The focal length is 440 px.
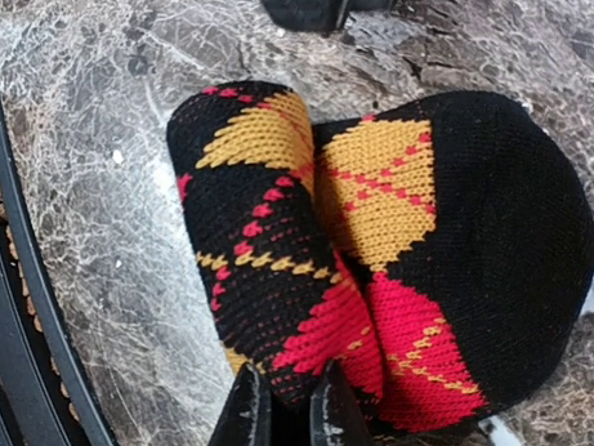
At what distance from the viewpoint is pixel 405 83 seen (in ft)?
0.376

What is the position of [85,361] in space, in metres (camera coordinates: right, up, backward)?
(-0.065, -0.043, -0.121)

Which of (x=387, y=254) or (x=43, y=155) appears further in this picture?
(x=43, y=155)

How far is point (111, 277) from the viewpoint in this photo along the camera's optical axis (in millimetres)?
123

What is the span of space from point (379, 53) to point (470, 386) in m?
0.090

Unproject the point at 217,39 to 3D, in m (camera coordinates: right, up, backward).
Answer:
(-0.025, 0.058, -0.131)

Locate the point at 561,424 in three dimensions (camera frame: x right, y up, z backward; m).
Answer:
(0.067, -0.050, -0.090)

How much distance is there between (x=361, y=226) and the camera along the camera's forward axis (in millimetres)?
94

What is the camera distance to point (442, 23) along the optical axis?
0.379ft

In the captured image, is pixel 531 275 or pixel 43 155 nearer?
pixel 531 275

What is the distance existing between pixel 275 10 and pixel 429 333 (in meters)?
0.073

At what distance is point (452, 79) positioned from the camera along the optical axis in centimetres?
11.2

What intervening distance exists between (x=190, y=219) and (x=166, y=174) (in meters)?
0.044

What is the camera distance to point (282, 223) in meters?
0.079

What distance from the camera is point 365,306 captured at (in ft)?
0.281

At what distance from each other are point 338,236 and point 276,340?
0.099 feet

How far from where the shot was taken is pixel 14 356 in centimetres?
12.7

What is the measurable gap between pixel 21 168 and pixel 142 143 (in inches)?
2.18

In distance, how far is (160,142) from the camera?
0.420 feet

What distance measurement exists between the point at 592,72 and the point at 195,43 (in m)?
0.122
